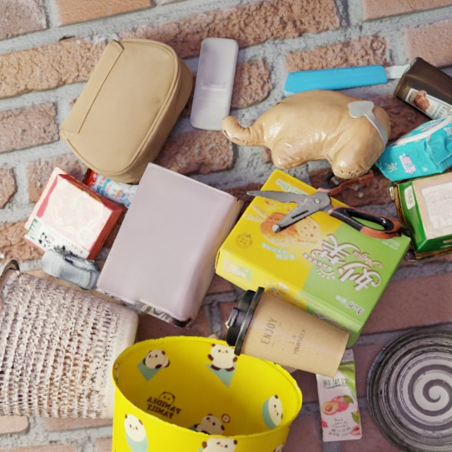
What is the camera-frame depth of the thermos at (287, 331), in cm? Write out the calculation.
Edges: (231, 310), (339, 366)
Actual size across the view: about 15.1 cm
Size in pixels = sqrt((339 - 231)^2 + (366 - 310)^2) = 122 px
Focal length: about 760 px
Depth = focal length * actual size / size in pixels = 760 * 15.1 / 122 = 94.1 cm
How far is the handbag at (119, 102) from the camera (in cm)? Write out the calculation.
Edges: (165, 43), (92, 171)
Actual size across the view: about 21.2 cm
Size in pixels = sqrt((165 - 92)^2 + (171 - 43)^2) = 147 px
Depth = focal length * actual size / size in pixels = 760 * 21.2 / 147 = 109.6 cm
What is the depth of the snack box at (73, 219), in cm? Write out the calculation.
Edges: (36, 202), (105, 242)
Actual size across the view: about 11.7 cm
Size in pixels = sqrt((105 - 36)^2 + (242 - 202)^2) = 80 px
Depth = focal length * actual size / size in pixels = 760 * 11.7 / 80 = 111.2 cm
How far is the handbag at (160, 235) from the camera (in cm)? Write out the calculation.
Edges: (194, 179), (139, 311)
Actual size across the view: about 19.9 cm
Size in pixels = sqrt((194 - 139)^2 + (311 - 179)^2) = 143 px
Depth = focal length * actual size / size in pixels = 760 * 19.9 / 143 = 105.8 cm
